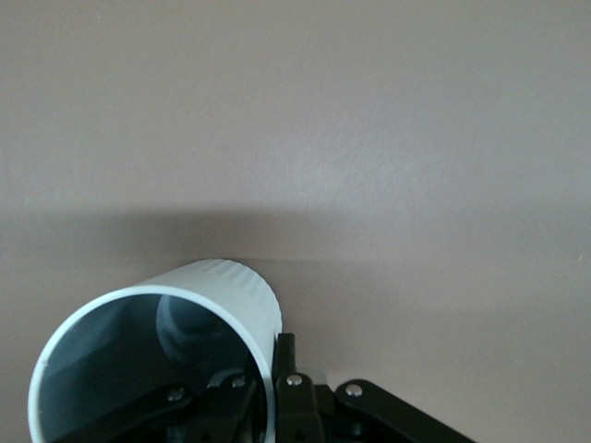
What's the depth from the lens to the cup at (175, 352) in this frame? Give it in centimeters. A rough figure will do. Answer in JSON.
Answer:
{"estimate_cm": 20}
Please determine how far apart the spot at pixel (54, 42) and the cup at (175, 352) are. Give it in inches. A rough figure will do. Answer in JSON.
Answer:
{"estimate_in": 7}
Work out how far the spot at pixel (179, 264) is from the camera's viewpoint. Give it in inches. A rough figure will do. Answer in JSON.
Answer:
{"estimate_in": 8}
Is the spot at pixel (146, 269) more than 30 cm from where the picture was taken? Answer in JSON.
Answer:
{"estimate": false}
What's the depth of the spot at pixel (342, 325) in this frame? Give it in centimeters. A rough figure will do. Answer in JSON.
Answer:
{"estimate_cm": 21}
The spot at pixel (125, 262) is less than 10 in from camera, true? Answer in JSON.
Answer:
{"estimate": true}
